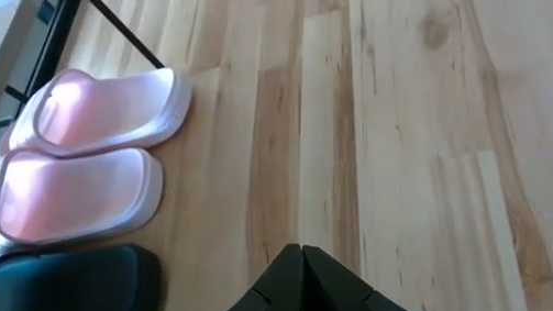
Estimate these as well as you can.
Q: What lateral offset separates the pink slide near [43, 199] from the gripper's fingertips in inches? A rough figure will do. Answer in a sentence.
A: The sideways correction needed to align the end effector with the pink slide near [43, 199] is 10 in left.
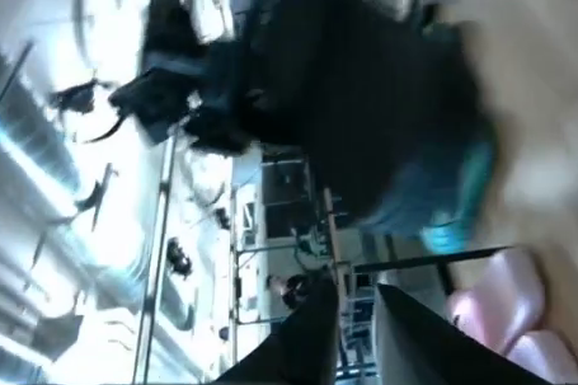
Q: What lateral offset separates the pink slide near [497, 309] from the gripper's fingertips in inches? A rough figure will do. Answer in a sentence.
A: The sideways correction needed to align the end effector with the pink slide near [497, 309] is 7 in right.
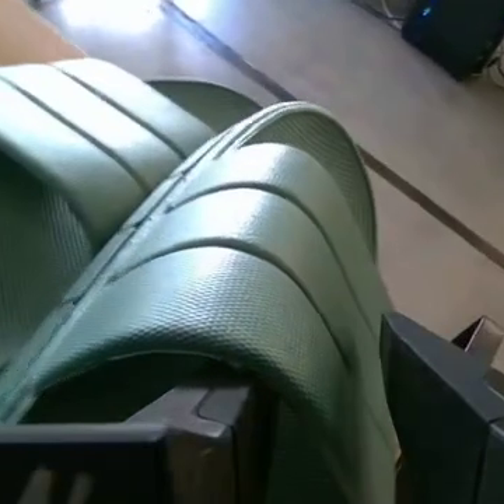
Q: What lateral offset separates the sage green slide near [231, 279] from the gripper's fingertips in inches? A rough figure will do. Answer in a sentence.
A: The sideways correction needed to align the end effector with the sage green slide near [231, 279] is 1 in left.
